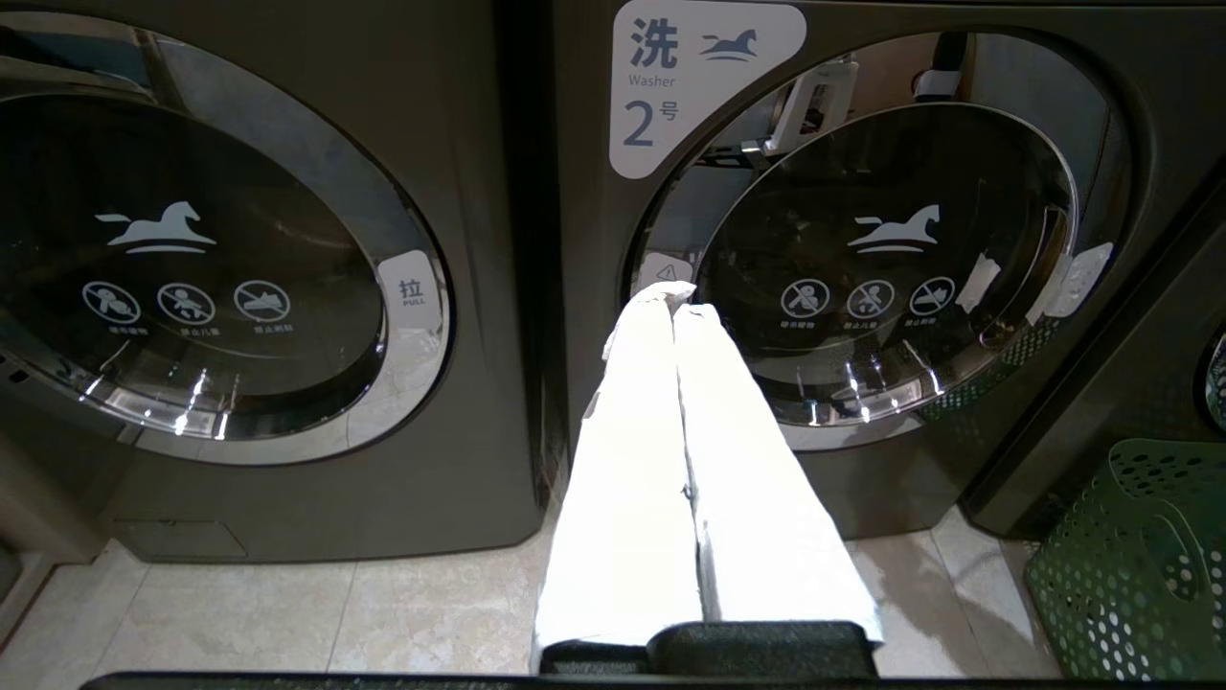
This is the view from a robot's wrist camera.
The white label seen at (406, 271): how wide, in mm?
55 mm
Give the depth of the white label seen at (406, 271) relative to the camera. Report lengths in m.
0.66 m
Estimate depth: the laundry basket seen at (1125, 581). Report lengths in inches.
33 in
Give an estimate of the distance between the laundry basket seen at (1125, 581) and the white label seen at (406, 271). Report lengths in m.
0.98 m
